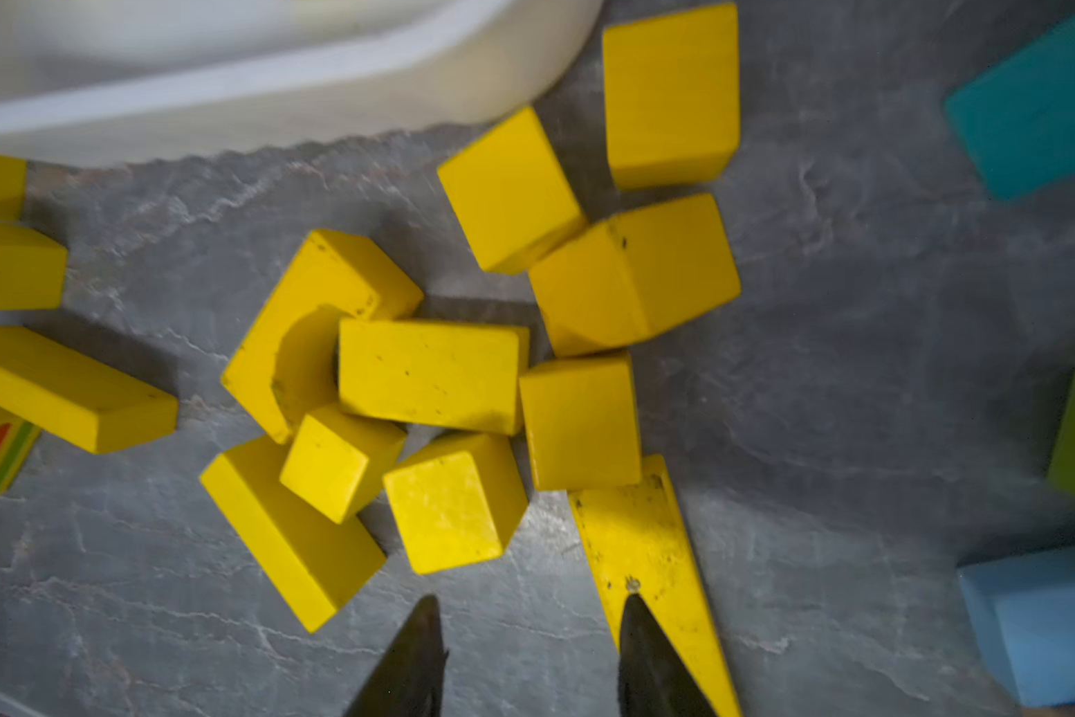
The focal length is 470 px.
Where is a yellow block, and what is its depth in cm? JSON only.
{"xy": [672, 59], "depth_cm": 10.6}
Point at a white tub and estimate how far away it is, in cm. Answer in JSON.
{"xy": [358, 56], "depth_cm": 8.5}
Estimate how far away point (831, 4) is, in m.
0.12
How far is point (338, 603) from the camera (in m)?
0.15
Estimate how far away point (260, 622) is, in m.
0.19
